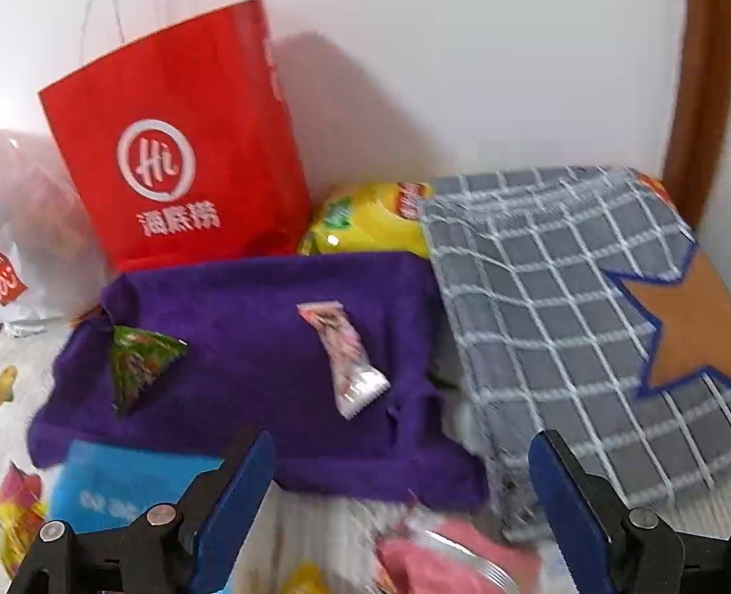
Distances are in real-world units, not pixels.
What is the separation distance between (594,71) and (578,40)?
4.2 centimetres

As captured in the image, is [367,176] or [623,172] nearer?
[623,172]

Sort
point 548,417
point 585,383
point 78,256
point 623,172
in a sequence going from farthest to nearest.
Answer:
1. point 78,256
2. point 623,172
3. point 585,383
4. point 548,417

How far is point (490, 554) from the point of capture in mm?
175

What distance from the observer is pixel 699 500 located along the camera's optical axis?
0.601ft

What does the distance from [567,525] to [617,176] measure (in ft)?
1.228

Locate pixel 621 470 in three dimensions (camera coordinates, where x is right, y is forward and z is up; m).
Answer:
(0.151, 0.193, -0.102)

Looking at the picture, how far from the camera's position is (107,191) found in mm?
347

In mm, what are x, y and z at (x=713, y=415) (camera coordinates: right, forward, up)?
(243, 201, -79)

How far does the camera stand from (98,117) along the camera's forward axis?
0.291 metres

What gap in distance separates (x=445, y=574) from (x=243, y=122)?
335 mm

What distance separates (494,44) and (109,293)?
1.592ft

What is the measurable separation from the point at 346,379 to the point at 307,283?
0.128m

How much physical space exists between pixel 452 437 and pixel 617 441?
112mm

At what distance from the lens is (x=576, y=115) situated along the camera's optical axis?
396 millimetres

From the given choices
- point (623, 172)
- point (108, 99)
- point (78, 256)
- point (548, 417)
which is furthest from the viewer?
point (78, 256)

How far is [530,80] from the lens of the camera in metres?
0.378

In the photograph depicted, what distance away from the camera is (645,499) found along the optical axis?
0.176m

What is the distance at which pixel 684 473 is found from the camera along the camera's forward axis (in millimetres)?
184

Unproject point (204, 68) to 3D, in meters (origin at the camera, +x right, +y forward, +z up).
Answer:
(-0.128, 0.267, 0.179)

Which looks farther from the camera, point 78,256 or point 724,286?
point 78,256

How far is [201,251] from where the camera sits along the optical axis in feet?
1.283
